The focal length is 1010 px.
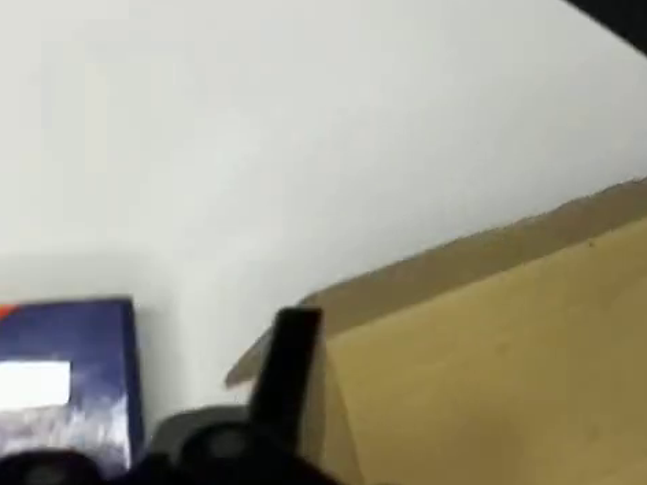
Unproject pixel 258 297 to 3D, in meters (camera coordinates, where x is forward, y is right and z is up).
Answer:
(0.439, -0.028, -0.024)

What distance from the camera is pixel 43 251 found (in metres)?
0.431

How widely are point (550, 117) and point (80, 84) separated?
218 millimetres

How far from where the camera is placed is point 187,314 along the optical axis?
1.422 ft

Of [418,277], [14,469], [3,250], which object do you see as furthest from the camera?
[3,250]

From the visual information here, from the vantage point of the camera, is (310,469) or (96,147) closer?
(310,469)

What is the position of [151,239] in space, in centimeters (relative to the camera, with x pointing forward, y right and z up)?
(43.8, -7.3, 0.1)

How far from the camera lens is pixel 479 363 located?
364 mm

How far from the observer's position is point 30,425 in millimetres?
381

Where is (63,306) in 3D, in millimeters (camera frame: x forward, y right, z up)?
(392, -98, -24)

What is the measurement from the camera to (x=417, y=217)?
45.8 cm

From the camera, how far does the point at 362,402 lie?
1.154 feet

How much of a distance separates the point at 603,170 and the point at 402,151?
0.327 ft

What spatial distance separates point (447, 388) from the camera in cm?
36.2

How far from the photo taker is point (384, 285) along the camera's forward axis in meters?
0.369

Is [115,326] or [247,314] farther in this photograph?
[247,314]

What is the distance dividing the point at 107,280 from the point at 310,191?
0.314ft

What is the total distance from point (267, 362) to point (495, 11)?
38.3cm

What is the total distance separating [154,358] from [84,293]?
40mm

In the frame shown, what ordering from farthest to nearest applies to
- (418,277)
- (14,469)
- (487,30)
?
1. (487,30)
2. (418,277)
3. (14,469)

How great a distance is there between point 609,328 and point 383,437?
0.321 feet

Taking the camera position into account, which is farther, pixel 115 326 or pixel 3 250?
pixel 3 250

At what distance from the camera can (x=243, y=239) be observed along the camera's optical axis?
444 mm
